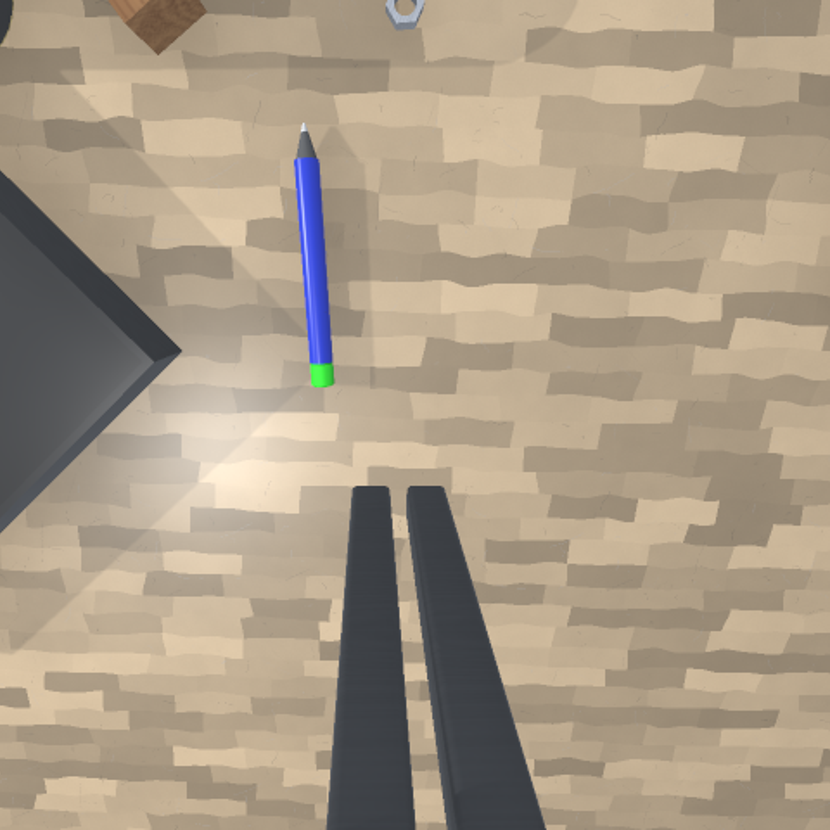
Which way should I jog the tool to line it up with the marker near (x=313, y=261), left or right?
Left
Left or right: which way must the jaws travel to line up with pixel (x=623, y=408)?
Right
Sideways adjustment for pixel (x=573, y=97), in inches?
3.8 inches to the right
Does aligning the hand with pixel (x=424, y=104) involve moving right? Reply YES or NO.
YES
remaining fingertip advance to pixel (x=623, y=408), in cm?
~16.8 centimetres
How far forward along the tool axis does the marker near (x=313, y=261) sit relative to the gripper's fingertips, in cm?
~16.2 centimetres
